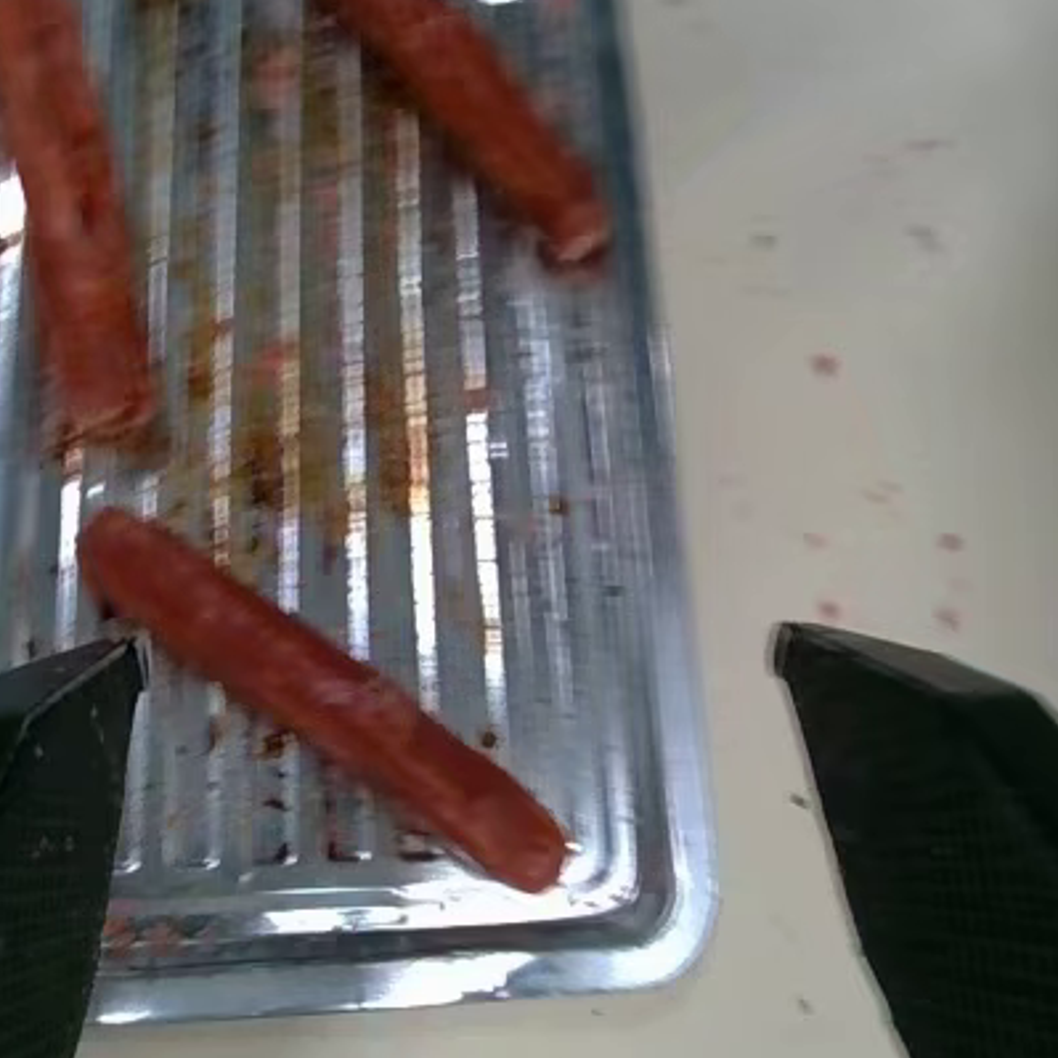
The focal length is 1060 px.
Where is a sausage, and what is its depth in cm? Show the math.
Location: (224, 629)
Edges: (83, 530), (561, 864)
Apparent size = √((561 - 83)² + (864 - 530)²) = 583 px
Physical size ≈ 9.5 cm
Distance = focal length · physical size / apparent size = 1060 · 9.5 / 583 = 17.3 cm
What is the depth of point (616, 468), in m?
0.203
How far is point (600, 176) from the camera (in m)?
0.217
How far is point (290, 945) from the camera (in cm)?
16.7
